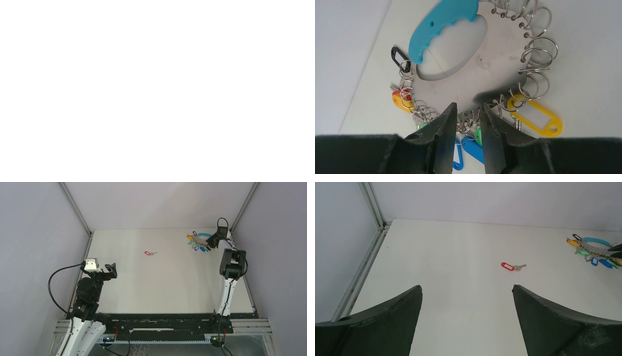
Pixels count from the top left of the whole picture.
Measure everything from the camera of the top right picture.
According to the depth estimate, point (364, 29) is 22.9 cm from the camera.
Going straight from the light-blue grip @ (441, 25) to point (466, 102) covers 8.9 cm.
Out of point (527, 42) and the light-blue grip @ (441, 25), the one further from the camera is the light-blue grip @ (441, 25).
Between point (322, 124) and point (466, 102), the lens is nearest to point (466, 102).
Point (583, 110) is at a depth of 11.7 cm.
